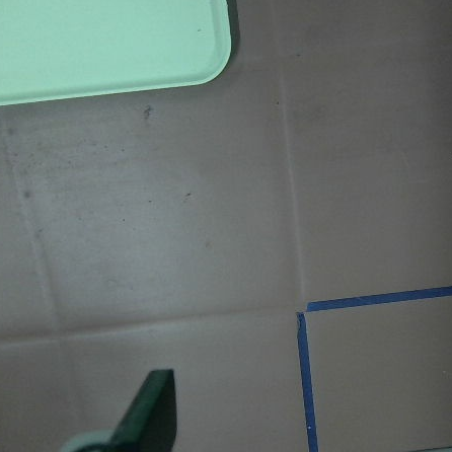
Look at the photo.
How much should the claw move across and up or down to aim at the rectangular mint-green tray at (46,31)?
left 8.3 inches and up 7.2 inches

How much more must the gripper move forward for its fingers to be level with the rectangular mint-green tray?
9.9 inches

